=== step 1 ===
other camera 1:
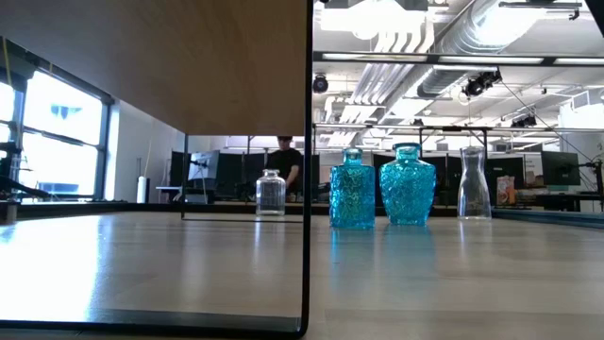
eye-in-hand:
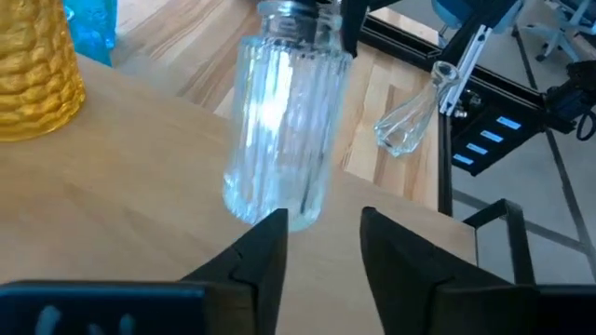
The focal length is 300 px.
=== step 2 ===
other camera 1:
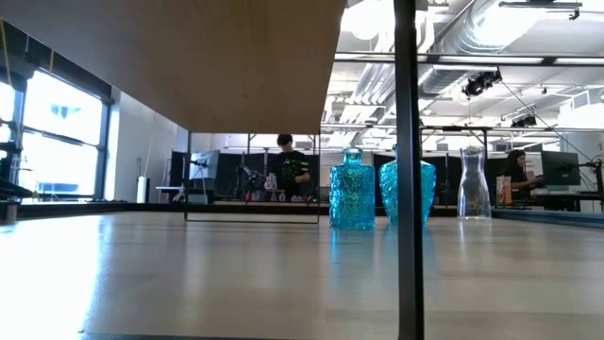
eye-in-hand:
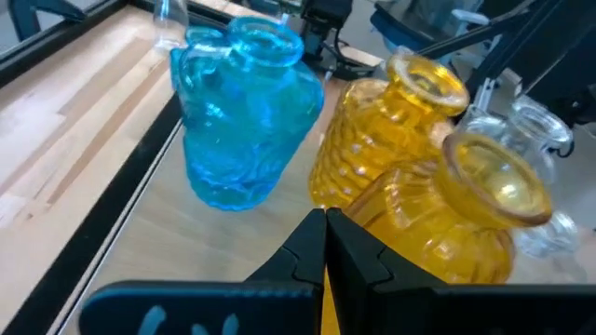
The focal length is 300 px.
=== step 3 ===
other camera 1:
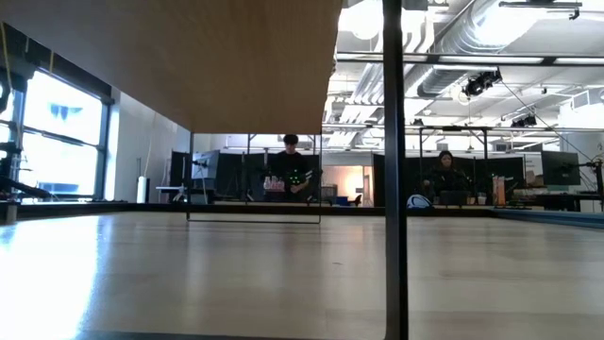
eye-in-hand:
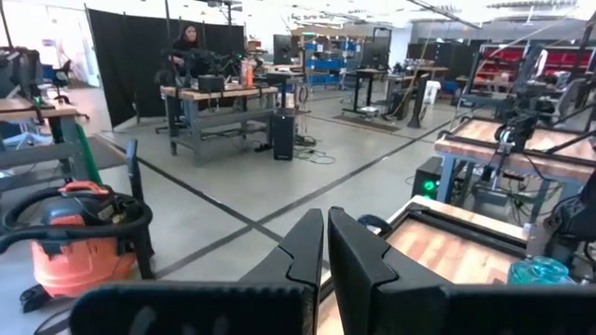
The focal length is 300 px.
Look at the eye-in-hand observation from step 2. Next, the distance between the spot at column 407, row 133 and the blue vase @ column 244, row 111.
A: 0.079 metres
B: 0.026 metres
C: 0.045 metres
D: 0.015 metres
A: 0.079 metres

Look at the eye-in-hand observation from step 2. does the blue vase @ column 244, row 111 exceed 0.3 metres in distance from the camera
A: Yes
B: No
B: No

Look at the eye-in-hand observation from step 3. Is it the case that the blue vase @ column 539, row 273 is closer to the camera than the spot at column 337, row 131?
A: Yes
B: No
A: Yes

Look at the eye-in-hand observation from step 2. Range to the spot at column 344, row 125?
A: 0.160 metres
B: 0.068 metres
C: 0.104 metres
A: 0.160 metres

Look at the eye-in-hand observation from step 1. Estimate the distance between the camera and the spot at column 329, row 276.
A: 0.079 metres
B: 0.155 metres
B: 0.155 metres

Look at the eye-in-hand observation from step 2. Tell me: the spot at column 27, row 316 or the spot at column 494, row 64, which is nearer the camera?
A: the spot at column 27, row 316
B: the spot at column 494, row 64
A: the spot at column 27, row 316

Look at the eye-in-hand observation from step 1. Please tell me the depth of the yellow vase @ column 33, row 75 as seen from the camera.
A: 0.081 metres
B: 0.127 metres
B: 0.127 metres

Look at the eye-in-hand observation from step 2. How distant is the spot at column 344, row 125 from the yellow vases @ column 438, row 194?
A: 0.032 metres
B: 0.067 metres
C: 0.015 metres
B: 0.067 metres

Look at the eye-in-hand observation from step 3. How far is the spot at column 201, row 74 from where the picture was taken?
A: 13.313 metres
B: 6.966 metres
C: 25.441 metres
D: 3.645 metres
D: 3.645 metres

